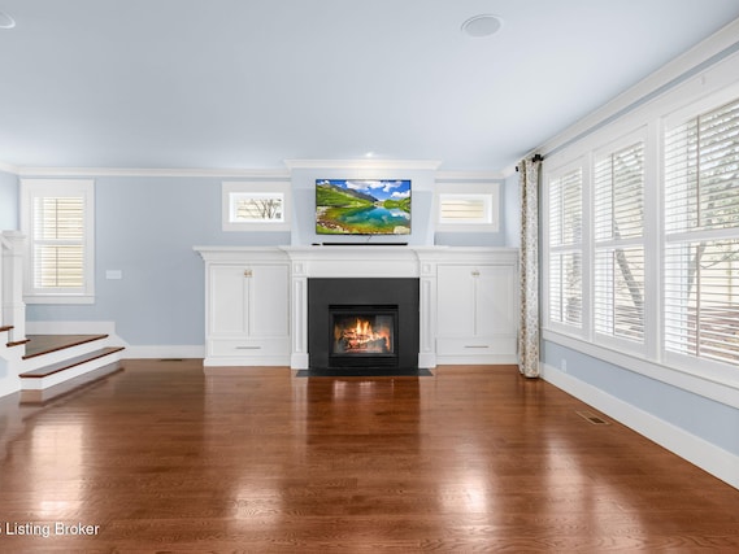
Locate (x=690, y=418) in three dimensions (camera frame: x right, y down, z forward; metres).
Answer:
(2.15, 0.95, 2.72)

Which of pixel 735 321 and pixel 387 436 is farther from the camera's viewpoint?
pixel 387 436

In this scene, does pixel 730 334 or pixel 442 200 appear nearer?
pixel 730 334

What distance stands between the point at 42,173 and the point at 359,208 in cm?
450

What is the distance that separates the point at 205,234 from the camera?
5828 mm

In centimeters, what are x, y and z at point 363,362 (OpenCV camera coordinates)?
(-8, 110, 520)

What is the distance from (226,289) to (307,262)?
1173mm

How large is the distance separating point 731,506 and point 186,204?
6.27 meters

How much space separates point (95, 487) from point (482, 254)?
459cm

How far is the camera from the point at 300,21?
2351 millimetres

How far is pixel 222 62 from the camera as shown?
2832 mm

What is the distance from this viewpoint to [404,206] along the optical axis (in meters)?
5.40

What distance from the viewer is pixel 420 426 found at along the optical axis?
3296 millimetres

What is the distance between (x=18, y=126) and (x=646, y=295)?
19.6 ft

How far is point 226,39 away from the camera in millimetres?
2540

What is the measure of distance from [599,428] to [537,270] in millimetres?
2050

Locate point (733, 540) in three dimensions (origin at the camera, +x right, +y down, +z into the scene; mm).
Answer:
(1703, 1235, 1898)

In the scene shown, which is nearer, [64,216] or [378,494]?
[378,494]

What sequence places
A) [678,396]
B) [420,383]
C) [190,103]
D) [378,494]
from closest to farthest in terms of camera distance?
[378,494]
[678,396]
[190,103]
[420,383]

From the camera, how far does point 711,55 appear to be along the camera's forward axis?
255 cm

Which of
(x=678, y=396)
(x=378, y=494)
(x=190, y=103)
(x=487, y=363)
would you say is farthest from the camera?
(x=487, y=363)

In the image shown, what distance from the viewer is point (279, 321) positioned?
17.9ft

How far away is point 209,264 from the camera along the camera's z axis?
17.7 ft
